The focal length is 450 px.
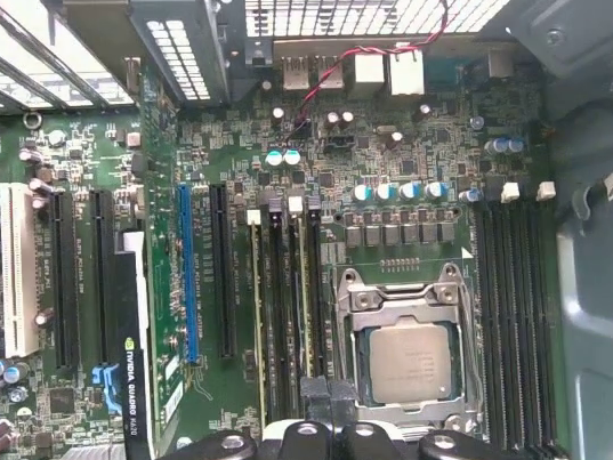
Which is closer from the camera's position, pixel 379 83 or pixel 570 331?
pixel 379 83

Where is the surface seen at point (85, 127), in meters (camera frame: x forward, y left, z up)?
(0.237, 0.118, 0.055)

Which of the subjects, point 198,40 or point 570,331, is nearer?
point 198,40

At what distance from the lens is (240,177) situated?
0.243 metres

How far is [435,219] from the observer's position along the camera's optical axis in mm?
251

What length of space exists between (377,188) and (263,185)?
6.1cm

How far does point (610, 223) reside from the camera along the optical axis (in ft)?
0.735

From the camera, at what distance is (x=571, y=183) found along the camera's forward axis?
0.245 m

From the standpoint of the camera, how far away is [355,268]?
248mm

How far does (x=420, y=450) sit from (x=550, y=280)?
0.194m

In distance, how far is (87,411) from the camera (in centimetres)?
23.3

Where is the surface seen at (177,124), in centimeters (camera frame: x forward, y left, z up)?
(22.9, 6.6, 5.4)

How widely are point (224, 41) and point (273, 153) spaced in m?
0.062

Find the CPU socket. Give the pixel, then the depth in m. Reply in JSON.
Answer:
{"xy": [405, 361], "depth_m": 0.241}

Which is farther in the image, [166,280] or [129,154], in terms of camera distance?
[129,154]

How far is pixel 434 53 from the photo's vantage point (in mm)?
232

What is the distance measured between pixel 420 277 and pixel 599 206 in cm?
9.6

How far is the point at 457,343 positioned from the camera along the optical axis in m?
0.247
